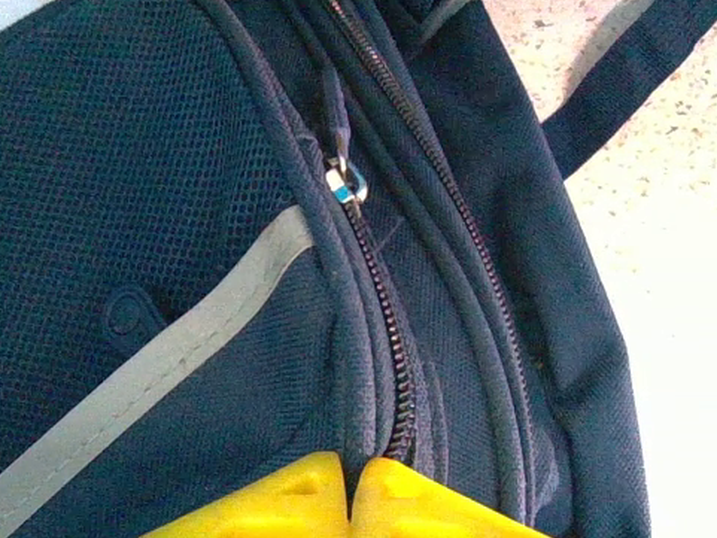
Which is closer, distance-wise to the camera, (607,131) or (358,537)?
(358,537)

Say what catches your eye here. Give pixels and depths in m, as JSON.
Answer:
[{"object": "backpack", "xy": [88, 221], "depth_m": 0.135}, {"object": "black strap", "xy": [640, 58], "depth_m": 0.239}]

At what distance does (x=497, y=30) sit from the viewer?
0.241 m

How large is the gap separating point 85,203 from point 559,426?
18.0cm

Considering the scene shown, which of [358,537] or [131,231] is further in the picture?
[131,231]

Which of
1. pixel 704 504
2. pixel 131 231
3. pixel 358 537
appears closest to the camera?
pixel 358 537

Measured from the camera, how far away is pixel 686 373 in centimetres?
22.2

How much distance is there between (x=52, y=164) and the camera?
0.139 m

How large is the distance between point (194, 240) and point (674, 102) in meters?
0.205

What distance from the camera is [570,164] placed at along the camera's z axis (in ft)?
0.770

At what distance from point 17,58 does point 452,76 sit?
0.152 meters

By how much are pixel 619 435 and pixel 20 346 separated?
0.198 meters

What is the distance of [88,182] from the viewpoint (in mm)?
137

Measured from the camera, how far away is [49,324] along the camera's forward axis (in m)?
0.133

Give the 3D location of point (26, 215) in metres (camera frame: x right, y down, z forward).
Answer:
(-0.081, -0.013, 0.138)

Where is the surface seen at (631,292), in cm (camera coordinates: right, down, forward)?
(10.6, 0.9, 22.7)

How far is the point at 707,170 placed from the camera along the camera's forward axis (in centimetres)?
23.3

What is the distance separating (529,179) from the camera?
0.223 metres
